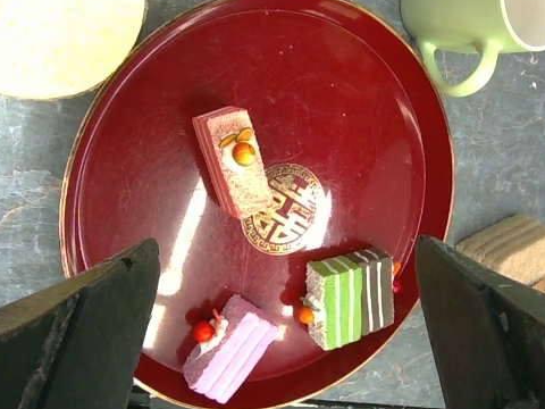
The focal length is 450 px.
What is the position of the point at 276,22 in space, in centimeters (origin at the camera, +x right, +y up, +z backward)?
(0.3, 12.3, -29.7)

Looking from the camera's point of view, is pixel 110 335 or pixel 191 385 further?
pixel 191 385

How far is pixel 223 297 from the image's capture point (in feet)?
1.08

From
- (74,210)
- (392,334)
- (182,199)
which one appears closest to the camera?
(74,210)

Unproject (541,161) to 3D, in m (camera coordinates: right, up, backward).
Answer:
(0.290, 0.046, -0.464)

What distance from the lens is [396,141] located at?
0.37 meters

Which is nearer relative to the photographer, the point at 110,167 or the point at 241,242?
the point at 110,167

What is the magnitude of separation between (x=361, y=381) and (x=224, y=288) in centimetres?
18.2

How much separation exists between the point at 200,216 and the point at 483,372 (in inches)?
9.18

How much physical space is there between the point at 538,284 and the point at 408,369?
0.15 meters

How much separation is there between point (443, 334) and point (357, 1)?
27.8cm

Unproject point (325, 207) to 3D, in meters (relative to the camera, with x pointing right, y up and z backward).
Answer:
(0.042, -0.002, -0.349)

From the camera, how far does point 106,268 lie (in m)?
0.12

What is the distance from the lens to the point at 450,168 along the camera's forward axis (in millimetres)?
368

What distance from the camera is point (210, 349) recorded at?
0.31 metres

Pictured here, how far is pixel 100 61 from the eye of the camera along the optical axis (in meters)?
0.23

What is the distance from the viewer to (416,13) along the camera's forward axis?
324mm

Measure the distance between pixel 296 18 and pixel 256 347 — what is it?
0.23 m

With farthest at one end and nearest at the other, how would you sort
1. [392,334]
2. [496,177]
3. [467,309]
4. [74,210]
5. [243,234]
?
[496,177], [392,334], [243,234], [74,210], [467,309]

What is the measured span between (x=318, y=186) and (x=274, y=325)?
108 mm

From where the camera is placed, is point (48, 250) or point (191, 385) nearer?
point (48, 250)

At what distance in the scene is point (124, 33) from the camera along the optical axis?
0.744 feet

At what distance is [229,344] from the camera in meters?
0.31
